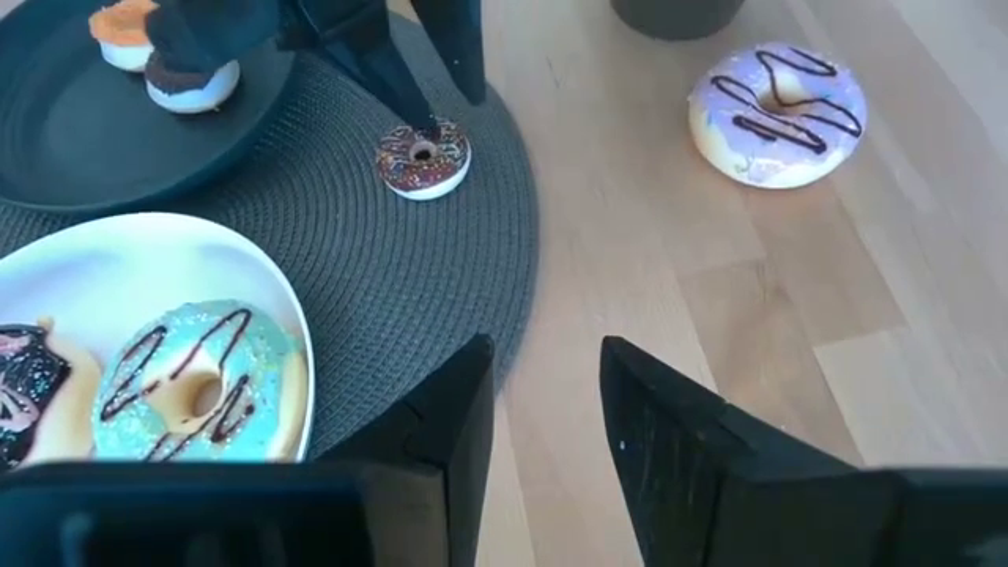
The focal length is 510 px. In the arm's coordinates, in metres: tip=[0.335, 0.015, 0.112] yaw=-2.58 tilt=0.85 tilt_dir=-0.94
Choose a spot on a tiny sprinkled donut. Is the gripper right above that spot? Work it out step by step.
Tiny sprinkled donut: pixel (413, 145)
Spot straight below the gripper: (550, 461)
Offset right in the image ≈ -0.066 m
Offset up in the image ≈ 0.158 m
Image right, in the arm's axes = (cos(yaw), sin(yaw)) = (cos(-2.58), sin(-2.58)) = (-0.846, -0.533)
Image up, in the arm's axes = (-sin(yaw), cos(yaw)) = (0.533, -0.846)
Move = offset right · image right + offset up · image up = -0.066 · (-0.846, -0.533) + 0.158 · (0.533, -0.846) = (0.140, -0.098) m
Target = tip + move = (0.335, 0.015) + (0.140, -0.098) = (0.475, -0.083) m
Length of the move = √(0.140² + (-0.098)²) = 0.171 m
Lined up (within 0.02 m)? 0.171 ≥ 0.02, so no
